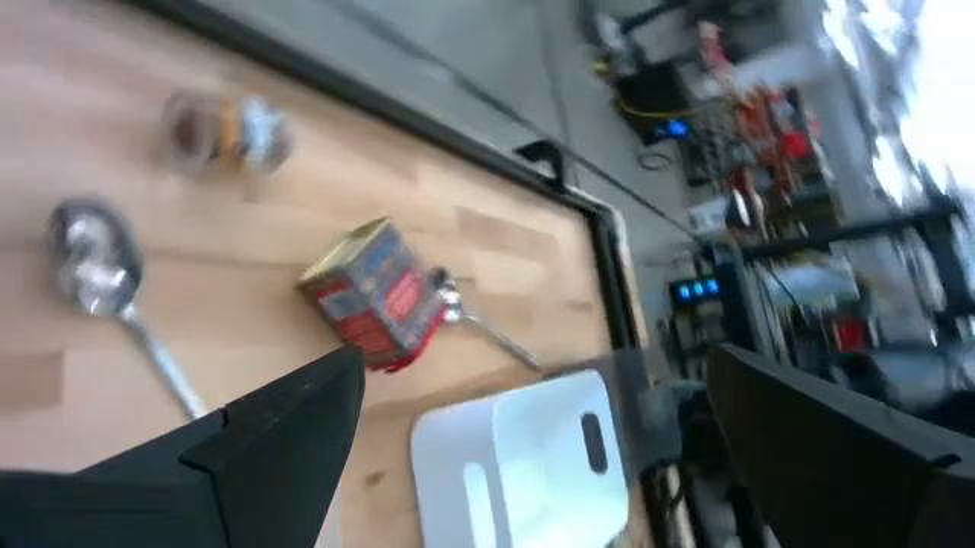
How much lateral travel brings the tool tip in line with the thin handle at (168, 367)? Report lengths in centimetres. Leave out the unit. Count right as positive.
-16.9
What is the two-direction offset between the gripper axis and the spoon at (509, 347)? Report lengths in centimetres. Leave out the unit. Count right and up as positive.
0.6, -17.9
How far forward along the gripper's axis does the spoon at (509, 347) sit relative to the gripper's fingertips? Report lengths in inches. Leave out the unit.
13.6
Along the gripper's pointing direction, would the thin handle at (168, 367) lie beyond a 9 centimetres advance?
Yes.
